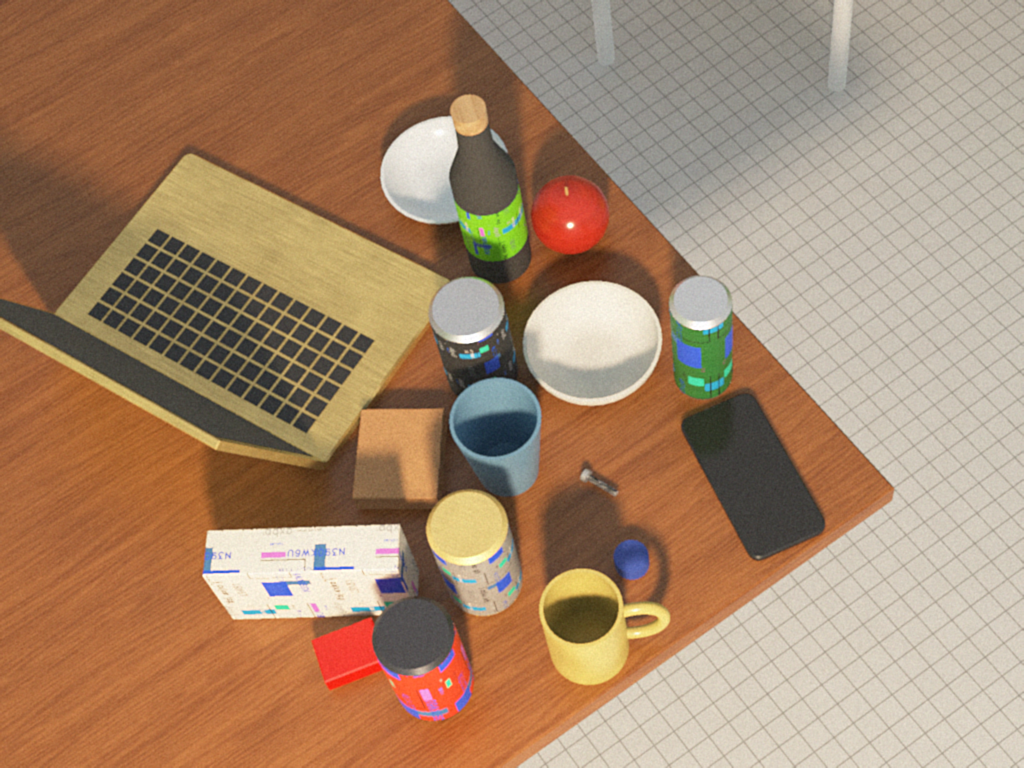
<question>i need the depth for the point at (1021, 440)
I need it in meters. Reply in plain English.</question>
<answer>The point at (1021, 440) lies at roughly 2.5m from the camera.</answer>
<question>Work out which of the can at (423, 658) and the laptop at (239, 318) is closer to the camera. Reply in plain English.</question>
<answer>Between the can at (423, 658) and the laptop at (239, 318), the lens is nearest to the can.</answer>
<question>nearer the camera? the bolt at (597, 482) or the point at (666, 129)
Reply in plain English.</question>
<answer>Comparing the bolt at (597, 482) with the point at (666, 129), the nearer to the camera is the bolt at (597, 482).</answer>
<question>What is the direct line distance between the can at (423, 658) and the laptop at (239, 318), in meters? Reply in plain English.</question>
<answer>The distance from the can at (423, 658) to the laptop at (239, 318) is 0.4m.</answer>
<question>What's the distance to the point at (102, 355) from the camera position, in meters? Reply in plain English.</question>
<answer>The point at (102, 355) appears at a camera distance of 1.5m.</answer>
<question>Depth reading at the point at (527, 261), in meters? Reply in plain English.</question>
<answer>Looking through the camera, the point at (527, 261) is about 1.6m away.</answer>
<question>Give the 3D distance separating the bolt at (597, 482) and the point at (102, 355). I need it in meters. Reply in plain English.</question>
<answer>The bolt at (597, 482) and the point at (102, 355) sit about 0.5m from each other.</answer>
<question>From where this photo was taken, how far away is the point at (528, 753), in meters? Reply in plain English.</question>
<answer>The point at (528, 753) has a depth from the camera of 1.4m.</answer>
